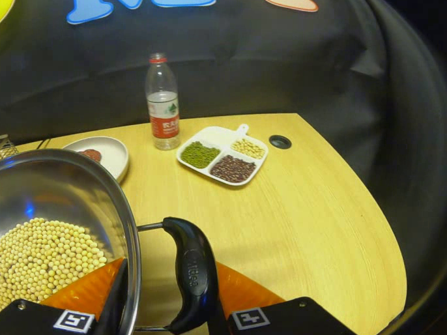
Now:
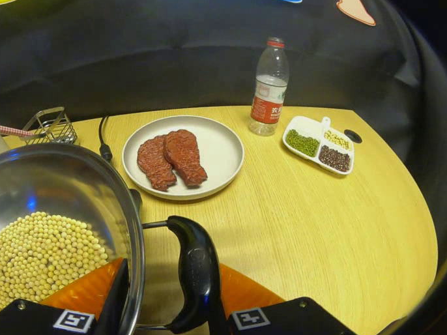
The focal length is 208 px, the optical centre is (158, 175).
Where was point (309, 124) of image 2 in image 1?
[220, 133]
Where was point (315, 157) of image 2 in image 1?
[205, 168]
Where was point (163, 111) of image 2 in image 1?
[93, 131]
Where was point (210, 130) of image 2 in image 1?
[114, 148]
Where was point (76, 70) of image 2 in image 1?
[21, 102]
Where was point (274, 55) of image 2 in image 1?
[157, 71]
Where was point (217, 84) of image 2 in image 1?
[134, 104]
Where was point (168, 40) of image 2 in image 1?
[84, 71]
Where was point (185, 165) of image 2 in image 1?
hidden
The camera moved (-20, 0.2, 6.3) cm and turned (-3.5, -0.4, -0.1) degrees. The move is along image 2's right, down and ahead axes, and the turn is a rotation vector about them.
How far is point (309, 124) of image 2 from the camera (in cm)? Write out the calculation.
Match in image 1: (220, 133)
Lens distortion: too large to triangulate
Estimated depth ≈ 37.1 cm
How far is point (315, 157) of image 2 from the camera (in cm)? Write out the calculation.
Match in image 1: (205, 168)
Lens distortion: too large to triangulate
Estimated depth ≈ 30.2 cm
